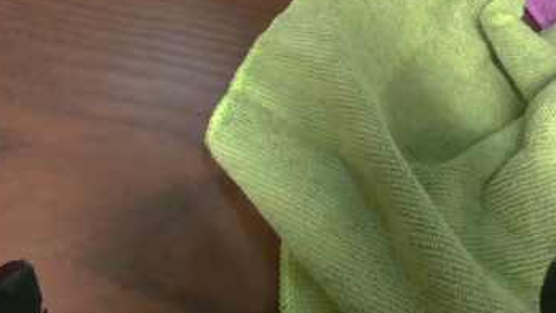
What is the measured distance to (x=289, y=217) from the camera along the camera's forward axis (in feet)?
0.551

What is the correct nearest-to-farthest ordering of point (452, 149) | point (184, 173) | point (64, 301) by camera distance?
point (64, 301)
point (184, 173)
point (452, 149)

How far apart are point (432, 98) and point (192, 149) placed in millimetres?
102

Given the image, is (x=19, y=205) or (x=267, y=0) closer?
(x=19, y=205)

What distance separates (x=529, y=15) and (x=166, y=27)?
0.602ft

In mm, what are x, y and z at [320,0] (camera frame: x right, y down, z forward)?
(17, -63, 203)

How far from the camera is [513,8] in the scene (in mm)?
224

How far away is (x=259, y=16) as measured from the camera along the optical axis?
0.720 feet

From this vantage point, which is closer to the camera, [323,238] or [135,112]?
[323,238]

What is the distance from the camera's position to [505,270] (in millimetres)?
180

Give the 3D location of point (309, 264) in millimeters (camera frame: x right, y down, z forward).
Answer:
(10, 34, 168)

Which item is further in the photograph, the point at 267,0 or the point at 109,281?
the point at 267,0

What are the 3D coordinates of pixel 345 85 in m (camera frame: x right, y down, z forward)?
(0.023, -0.025, 0.177)

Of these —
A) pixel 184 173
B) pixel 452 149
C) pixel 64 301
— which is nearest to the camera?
pixel 64 301

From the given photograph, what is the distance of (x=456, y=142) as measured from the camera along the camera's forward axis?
21.2cm

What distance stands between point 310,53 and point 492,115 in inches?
3.55

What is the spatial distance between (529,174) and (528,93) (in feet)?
0.162

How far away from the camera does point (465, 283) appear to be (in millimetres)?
156

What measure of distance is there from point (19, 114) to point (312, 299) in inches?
4.69

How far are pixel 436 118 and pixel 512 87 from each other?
4.1 cm

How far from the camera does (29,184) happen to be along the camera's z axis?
0.174 metres

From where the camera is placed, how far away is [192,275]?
6.99 inches

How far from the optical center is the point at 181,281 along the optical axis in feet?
0.577
